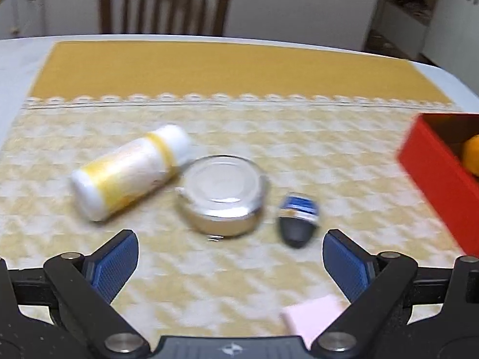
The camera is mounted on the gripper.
Q1. The gold round lid stays where it is. Does the white bottle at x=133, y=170 need to be moved left or right to reach it?
a: left
b: right
A1. b

Q2. Is the gold round lid too wide for the jaws at an opening of 0.2m?
a: No
b: Yes
A2. a

Q3. From this view, does the white bottle appear wider than 0.02m?
a: Yes
b: No
A3. a

